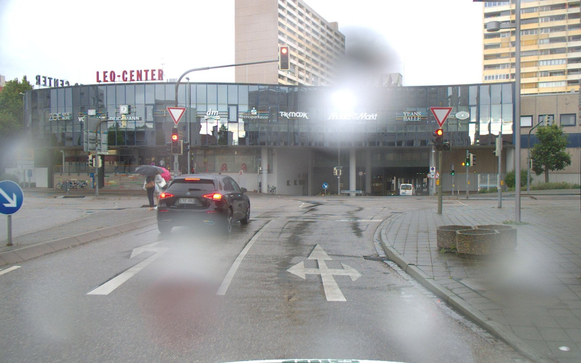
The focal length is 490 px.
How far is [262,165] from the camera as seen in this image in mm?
60947

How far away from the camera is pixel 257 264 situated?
8328 millimetres

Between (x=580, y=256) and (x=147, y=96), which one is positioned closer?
(x=580, y=256)

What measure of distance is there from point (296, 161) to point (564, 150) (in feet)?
109

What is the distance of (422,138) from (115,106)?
4747 cm

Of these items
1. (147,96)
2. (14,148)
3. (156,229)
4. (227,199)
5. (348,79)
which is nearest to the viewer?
(227,199)

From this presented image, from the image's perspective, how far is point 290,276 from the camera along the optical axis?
24.4 ft

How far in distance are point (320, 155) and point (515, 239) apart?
63383 mm

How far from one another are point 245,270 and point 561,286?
4653 mm

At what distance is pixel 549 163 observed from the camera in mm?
55669

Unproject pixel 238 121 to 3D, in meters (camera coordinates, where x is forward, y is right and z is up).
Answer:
(57.11, -6.59, 6.37)

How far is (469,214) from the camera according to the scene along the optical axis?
17280mm

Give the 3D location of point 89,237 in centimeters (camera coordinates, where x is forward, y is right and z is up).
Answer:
(1051, -443, -121)

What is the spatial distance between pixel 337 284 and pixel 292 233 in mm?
5460

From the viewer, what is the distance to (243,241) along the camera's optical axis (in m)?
11.0

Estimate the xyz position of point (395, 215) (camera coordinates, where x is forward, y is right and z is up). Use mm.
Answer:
(17871, 3664, -1296)

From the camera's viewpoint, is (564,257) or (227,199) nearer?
(564,257)

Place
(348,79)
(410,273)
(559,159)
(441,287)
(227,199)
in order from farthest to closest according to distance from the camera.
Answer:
1. (348,79)
2. (559,159)
3. (227,199)
4. (410,273)
5. (441,287)

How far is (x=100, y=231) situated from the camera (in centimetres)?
1121

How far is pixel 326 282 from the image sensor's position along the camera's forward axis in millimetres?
7116

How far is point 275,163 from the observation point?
63.4 m

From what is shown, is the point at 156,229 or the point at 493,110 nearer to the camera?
the point at 156,229

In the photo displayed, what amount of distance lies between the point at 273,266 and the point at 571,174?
62717 millimetres
